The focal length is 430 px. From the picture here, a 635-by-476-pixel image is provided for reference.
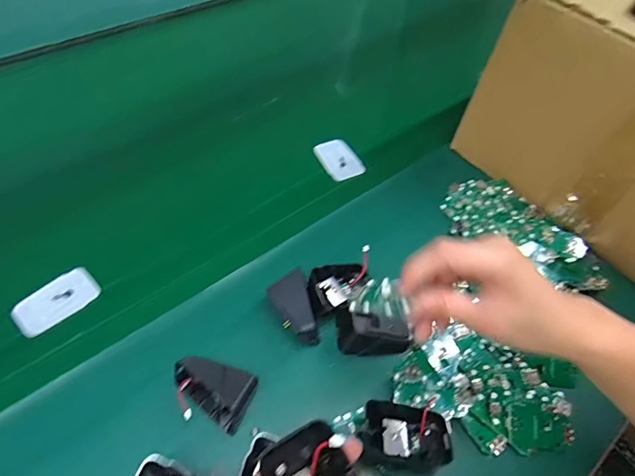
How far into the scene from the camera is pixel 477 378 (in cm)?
39.2

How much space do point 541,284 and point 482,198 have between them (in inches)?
10.30

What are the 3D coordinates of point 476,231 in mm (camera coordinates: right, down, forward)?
(179, -7, 484)

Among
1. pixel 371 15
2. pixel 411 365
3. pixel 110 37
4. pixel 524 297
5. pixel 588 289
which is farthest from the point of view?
pixel 371 15

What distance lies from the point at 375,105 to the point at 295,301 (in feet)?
4.410

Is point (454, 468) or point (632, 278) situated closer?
point (454, 468)

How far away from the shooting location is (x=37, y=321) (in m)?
0.418

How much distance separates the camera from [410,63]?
144.8cm

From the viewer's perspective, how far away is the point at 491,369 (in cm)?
39.5

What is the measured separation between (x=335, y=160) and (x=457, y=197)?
0.163 meters

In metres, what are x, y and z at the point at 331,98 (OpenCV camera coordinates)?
(0.055, -0.519, 1.617)

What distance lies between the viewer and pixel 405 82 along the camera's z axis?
4.939 ft

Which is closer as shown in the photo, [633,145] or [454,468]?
[454,468]

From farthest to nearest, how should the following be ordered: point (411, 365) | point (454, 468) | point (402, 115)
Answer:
point (402, 115)
point (411, 365)
point (454, 468)

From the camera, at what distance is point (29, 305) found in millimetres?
420

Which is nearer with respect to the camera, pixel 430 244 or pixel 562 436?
pixel 430 244

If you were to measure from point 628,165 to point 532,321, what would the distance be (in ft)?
0.952

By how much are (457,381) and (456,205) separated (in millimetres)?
219

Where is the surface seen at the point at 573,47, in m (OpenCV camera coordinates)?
(0.256, -0.190, 0.430)

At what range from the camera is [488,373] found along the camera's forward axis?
0.394 metres

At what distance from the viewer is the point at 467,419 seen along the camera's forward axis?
37.7cm

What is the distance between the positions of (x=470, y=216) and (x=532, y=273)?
0.239 meters

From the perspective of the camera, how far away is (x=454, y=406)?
1.246 ft
